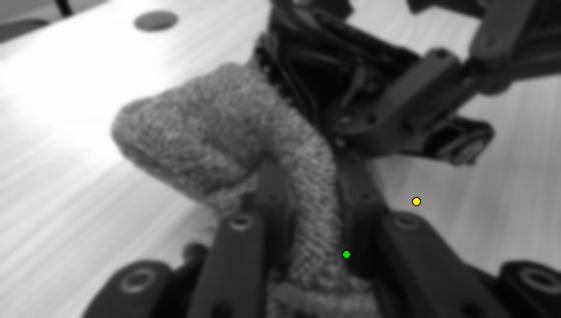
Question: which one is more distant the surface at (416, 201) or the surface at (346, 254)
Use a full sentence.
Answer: From the camera's viewpoint, the farther of the surface at (416, 201) and the surface at (346, 254) is the surface at (416, 201).

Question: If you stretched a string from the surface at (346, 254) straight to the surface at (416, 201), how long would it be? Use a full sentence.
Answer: The distance from the surface at (346, 254) to the surface at (416, 201) is 14.0 cm.

